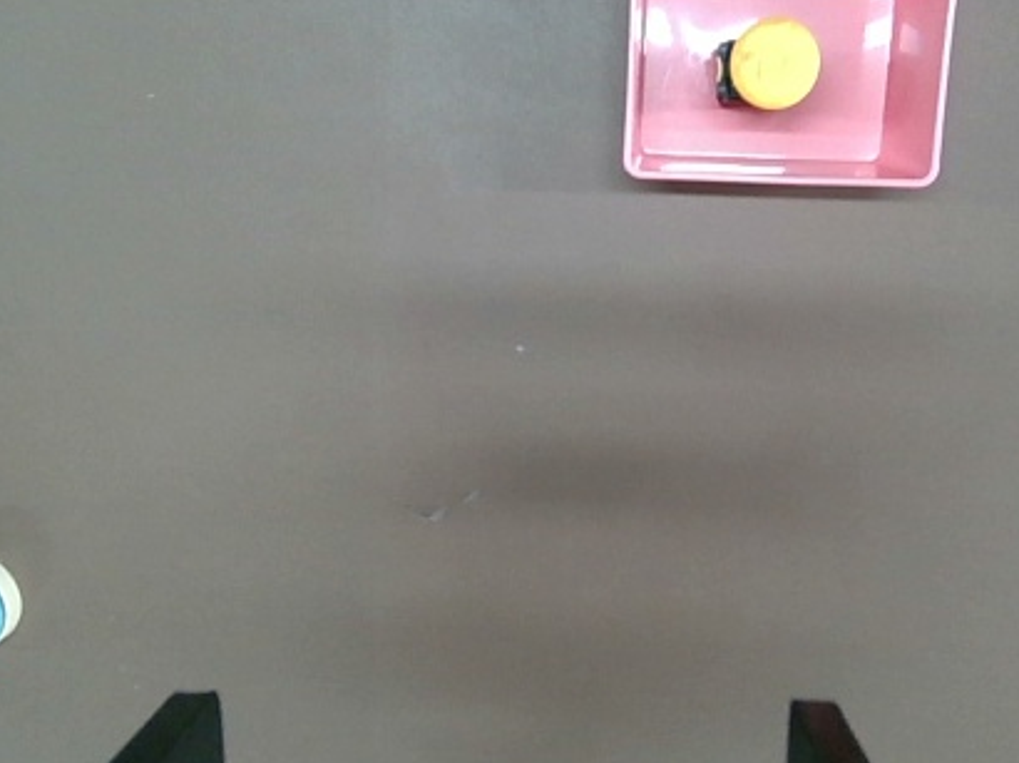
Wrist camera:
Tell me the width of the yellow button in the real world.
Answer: 0.039 m
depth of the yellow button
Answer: 0.419 m
